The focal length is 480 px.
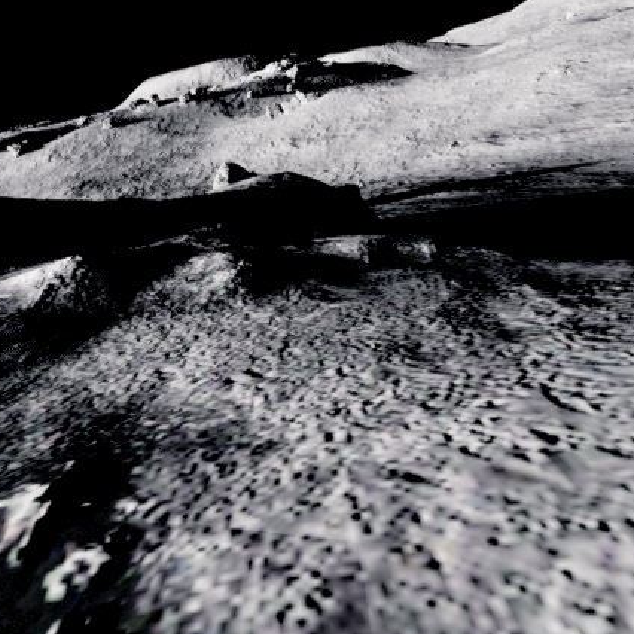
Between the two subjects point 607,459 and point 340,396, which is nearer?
point 607,459

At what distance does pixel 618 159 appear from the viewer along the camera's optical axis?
2204 cm

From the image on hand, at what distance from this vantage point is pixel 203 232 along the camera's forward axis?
4968 mm

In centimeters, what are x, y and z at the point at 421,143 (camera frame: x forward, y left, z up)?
(4718, -981, 1638)

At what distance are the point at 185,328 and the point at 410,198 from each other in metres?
18.1

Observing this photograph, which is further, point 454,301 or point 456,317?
point 454,301

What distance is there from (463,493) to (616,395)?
21.9 inches

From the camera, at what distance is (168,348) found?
2.22m

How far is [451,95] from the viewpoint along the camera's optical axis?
58.2m

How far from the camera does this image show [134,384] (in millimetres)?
1939

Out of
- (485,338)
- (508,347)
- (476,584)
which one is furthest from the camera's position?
(485,338)

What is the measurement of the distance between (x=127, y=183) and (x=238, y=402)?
250 feet

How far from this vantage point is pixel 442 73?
2794 inches

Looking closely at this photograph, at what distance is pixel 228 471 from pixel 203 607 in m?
0.44

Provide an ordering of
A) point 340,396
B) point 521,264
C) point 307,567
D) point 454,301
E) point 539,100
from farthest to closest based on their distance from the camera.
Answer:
point 539,100, point 521,264, point 454,301, point 340,396, point 307,567

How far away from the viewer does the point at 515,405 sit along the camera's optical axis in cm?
133

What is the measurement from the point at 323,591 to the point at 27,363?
6.71ft

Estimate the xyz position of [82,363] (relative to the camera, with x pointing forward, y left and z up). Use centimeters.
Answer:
(220, 113, -23)

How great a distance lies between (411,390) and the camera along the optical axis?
1509mm

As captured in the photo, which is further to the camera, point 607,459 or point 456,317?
point 456,317

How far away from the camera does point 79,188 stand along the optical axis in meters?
72.4

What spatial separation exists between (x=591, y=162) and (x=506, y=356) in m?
24.7

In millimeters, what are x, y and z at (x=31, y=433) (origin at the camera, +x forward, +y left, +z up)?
(1658, 1047, -431)
